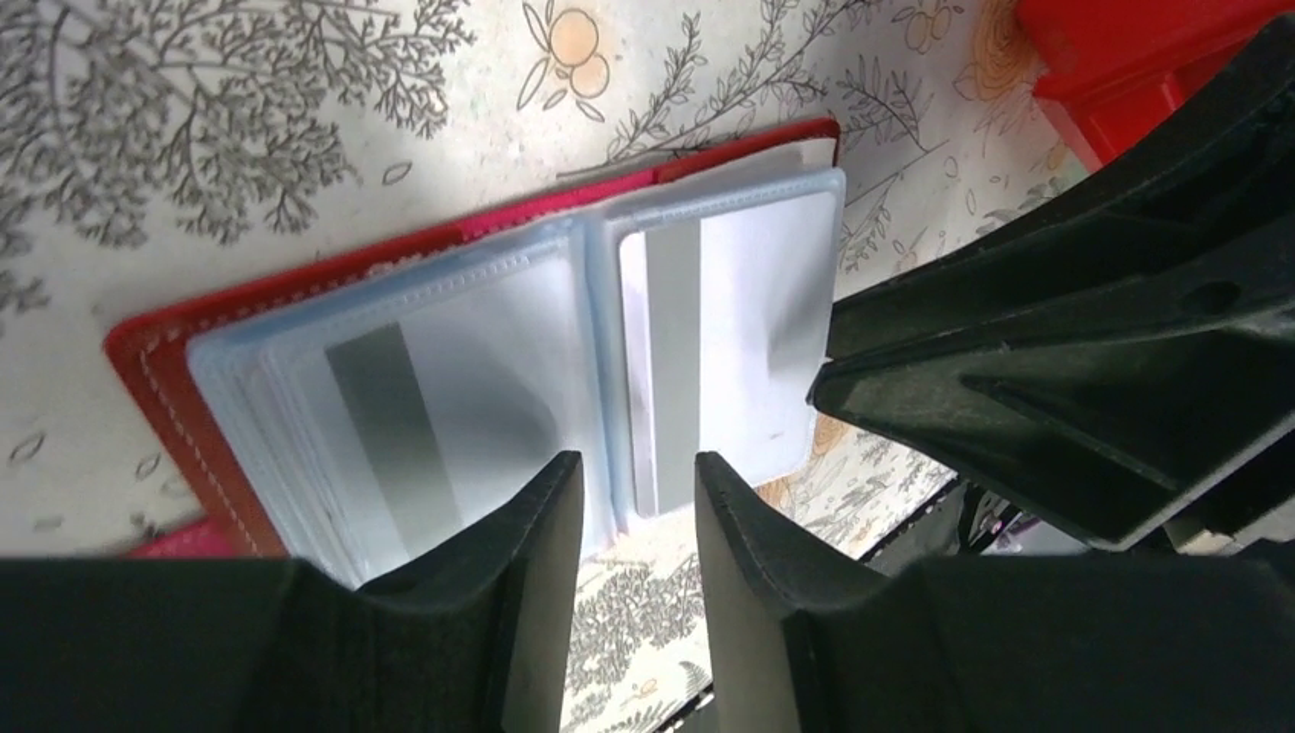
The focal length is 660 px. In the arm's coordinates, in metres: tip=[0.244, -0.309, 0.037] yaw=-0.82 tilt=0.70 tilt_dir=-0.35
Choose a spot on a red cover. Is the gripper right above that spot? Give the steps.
Red cover: pixel (145, 344)
Where the gripper would land: (594, 414)
Error right in the picture ≈ -0.078 m
Error up in the picture ≈ 0.044 m
Picture right, in the arm's axes = (cos(yaw), sin(yaw)) = (cos(-0.82), sin(-0.82)) = (0.682, -0.731)
Picture up, in the arm's axes = (-sin(yaw), cos(yaw)) = (0.731, 0.682)
Move = error right × picture right + error up × picture up = -0.078 × (0.682, -0.731) + 0.044 × (0.731, 0.682) = (-0.021, 0.087) m
New position = tip + move = (0.244, -0.309) + (-0.021, 0.087) = (0.223, -0.222) m
Length of the move = √((-0.021)² + 0.087²) = 0.089 m
Lined up (within 0.02 m)? 0.089 ≥ 0.02, so no
